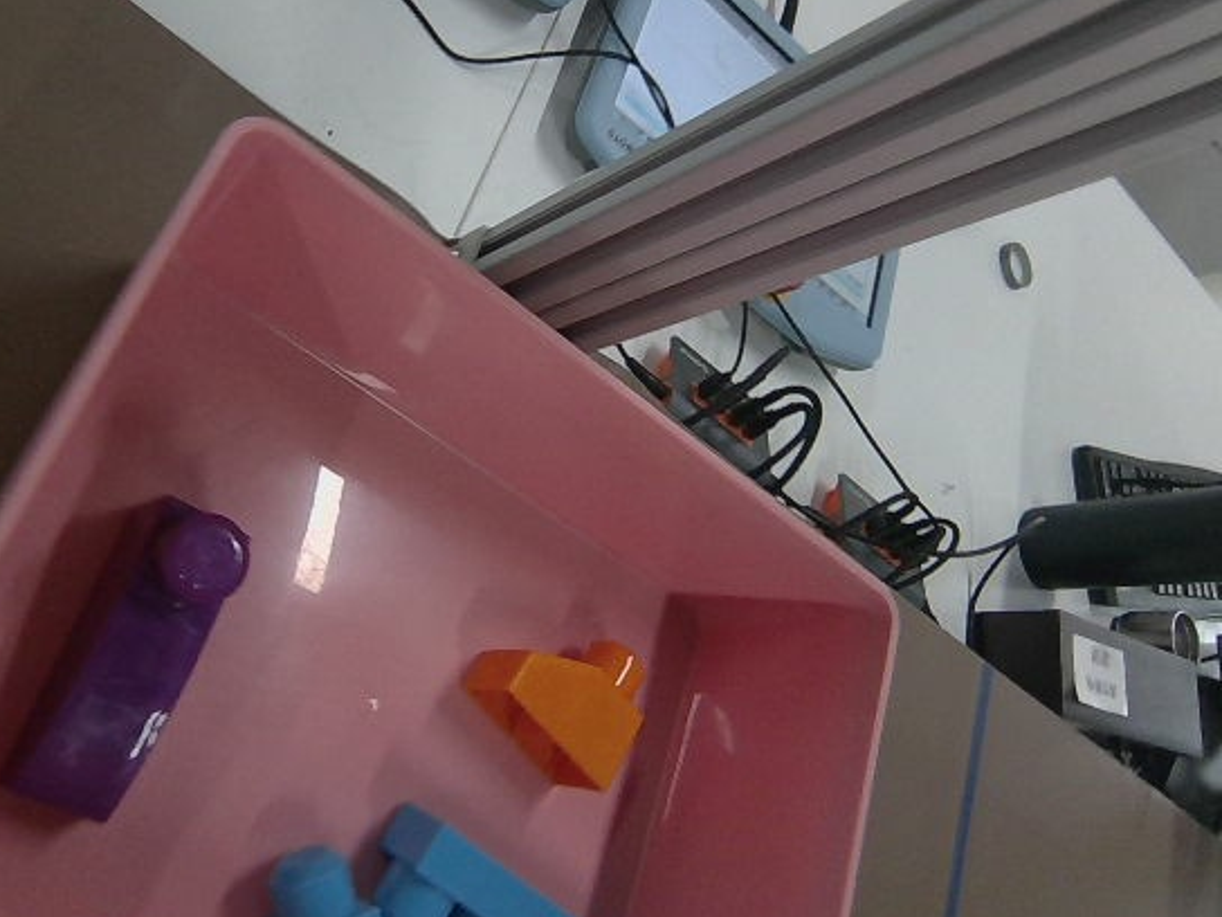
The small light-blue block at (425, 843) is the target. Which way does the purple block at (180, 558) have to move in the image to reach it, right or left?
right
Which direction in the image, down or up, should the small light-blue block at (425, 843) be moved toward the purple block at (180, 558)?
up
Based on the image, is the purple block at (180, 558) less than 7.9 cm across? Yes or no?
Yes.
